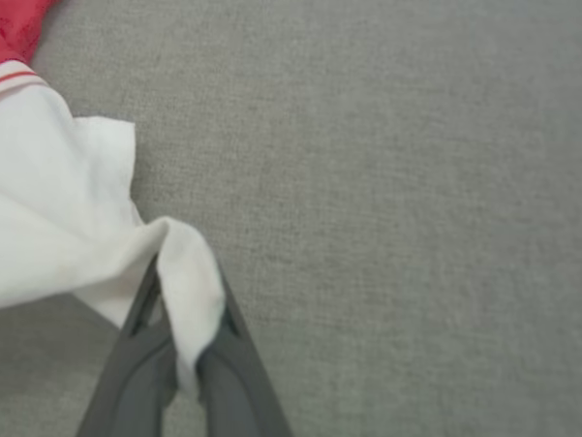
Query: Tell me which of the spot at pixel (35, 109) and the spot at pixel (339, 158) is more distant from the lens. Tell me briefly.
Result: Looks like the spot at pixel (339, 158).
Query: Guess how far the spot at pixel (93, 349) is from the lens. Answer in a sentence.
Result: The spot at pixel (93, 349) sits about 138 millimetres away.
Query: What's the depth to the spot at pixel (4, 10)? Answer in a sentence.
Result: The depth is 218 millimetres.
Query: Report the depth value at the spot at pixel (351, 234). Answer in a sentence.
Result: That's 181 millimetres.
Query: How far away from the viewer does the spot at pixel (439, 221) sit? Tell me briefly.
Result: Depth: 193 millimetres.
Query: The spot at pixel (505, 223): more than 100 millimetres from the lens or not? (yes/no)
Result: yes
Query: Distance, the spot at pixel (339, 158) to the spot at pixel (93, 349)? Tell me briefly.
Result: About 122 millimetres, straight-line.
